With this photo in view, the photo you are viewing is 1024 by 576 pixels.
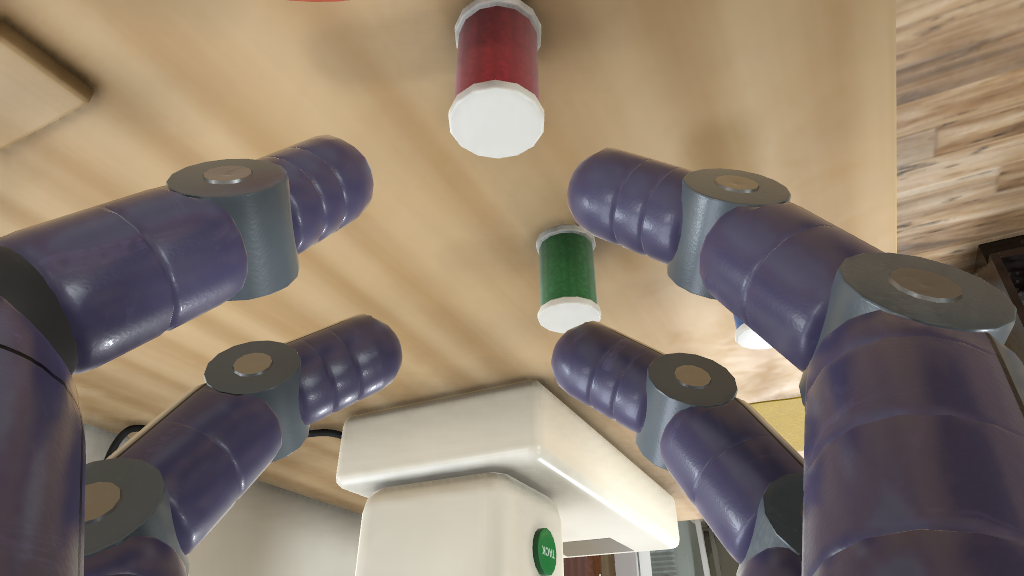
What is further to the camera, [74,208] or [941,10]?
[941,10]

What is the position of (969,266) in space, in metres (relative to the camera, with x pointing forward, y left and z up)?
(1.754, -1.233, 0.058)

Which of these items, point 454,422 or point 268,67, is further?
point 454,422

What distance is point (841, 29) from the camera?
22.3 cm

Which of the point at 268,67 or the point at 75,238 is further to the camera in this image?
the point at 268,67

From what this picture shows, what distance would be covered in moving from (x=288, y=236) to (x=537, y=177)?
0.184m

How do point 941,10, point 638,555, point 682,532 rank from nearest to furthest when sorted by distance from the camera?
point 941,10 → point 638,555 → point 682,532

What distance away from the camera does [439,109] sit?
0.254 meters

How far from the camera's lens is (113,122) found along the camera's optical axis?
0.260 m

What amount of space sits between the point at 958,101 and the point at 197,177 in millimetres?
1514

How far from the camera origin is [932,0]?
1.078 meters

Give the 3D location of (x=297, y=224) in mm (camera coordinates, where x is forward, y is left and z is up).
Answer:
(118, 39, 12)

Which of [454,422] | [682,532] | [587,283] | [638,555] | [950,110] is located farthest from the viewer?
[682,532]

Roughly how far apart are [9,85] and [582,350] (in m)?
0.231

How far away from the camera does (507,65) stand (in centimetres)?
19.6

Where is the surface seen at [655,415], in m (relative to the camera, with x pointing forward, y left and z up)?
(0.140, -0.031, -0.027)

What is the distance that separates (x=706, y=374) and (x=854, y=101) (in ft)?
0.550

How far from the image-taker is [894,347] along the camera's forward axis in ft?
0.240

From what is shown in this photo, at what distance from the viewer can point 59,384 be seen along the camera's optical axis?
6.9 cm

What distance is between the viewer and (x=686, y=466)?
129 mm

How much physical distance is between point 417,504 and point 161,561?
0.378 metres

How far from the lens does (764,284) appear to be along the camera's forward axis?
0.101m

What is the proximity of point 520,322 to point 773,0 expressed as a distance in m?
0.235
